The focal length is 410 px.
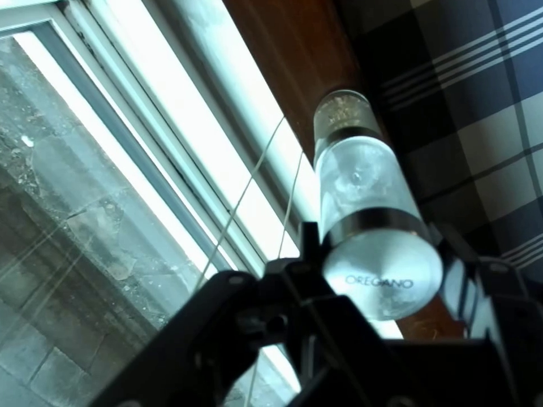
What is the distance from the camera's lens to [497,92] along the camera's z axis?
493mm

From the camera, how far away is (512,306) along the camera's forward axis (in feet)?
0.316

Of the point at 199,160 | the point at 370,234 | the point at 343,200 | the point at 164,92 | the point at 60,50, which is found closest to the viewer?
the point at 370,234

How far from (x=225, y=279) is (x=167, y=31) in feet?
0.857

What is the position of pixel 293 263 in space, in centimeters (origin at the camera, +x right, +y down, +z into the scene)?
(0.7, 1.8, 12.6)

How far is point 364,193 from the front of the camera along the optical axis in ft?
0.519

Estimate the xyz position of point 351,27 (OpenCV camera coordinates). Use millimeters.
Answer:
(94, -207, 483)

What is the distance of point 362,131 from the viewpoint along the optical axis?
220 millimetres

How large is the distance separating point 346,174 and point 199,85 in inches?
8.07

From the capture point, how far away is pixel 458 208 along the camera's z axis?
0.578m

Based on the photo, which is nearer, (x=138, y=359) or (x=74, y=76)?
(x=138, y=359)

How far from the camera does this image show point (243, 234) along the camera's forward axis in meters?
0.401

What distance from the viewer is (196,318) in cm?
10.2

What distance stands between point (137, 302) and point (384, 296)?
192.8 cm

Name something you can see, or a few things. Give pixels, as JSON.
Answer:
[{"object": "clear container", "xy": [369, 176]}]

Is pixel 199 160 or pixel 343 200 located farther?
pixel 199 160

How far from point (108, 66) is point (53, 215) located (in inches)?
57.74

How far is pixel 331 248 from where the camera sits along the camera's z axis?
141mm
